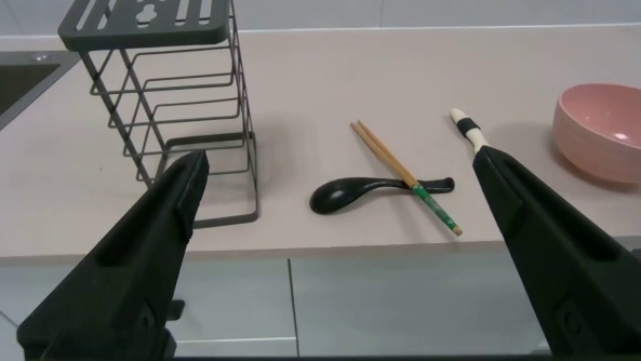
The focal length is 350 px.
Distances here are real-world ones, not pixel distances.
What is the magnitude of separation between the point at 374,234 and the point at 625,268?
0.283m

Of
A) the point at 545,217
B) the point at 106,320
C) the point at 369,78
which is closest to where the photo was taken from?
the point at 106,320

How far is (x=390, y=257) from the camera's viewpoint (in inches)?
13.84

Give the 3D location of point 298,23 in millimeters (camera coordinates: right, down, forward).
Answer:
(-47, -346, 775)

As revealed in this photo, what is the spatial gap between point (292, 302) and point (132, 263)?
1.254 ft

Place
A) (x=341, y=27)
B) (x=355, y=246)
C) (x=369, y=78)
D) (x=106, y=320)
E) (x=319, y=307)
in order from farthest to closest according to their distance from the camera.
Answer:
(x=341, y=27), (x=369, y=78), (x=319, y=307), (x=355, y=246), (x=106, y=320)

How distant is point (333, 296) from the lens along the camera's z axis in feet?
1.409

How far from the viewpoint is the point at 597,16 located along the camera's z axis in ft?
2.639

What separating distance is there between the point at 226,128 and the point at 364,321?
0.330m

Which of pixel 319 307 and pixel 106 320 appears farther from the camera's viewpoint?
pixel 319 307

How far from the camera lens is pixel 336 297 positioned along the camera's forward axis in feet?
1.417

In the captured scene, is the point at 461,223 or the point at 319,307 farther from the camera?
the point at 319,307

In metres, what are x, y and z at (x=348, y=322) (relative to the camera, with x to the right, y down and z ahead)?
(0.039, 0.194, 0.479)

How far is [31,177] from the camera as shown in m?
0.426

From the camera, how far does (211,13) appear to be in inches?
9.98

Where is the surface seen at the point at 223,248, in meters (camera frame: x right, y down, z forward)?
(-0.095, 0.066, 0.345)

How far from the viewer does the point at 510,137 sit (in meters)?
0.481

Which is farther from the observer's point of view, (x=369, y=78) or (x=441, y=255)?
(x=369, y=78)

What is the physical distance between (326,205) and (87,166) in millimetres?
310

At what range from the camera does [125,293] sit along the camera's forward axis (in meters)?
0.071

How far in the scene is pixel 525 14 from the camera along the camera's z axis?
790 mm

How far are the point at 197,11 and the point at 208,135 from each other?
239mm

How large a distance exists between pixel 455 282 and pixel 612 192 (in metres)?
0.205
